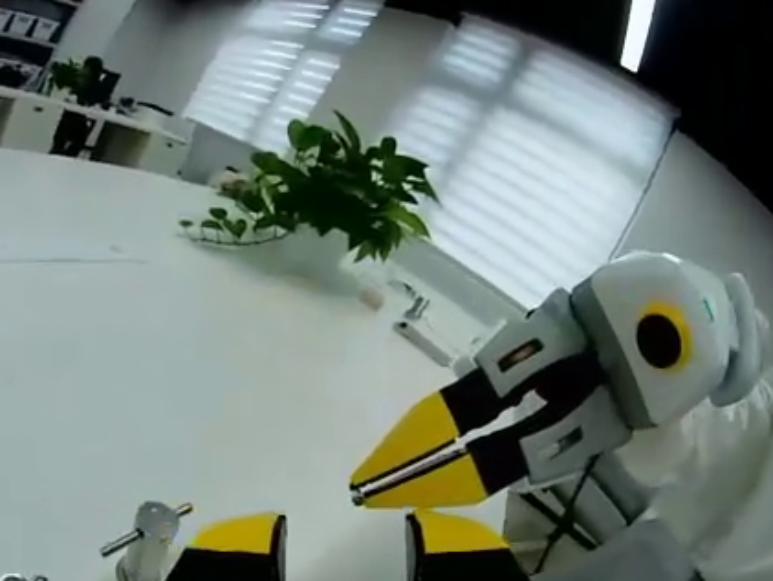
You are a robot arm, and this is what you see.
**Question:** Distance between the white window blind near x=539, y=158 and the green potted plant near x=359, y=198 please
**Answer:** 1964 millimetres.

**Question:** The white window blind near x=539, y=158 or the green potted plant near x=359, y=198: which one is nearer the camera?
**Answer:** The green potted plant.

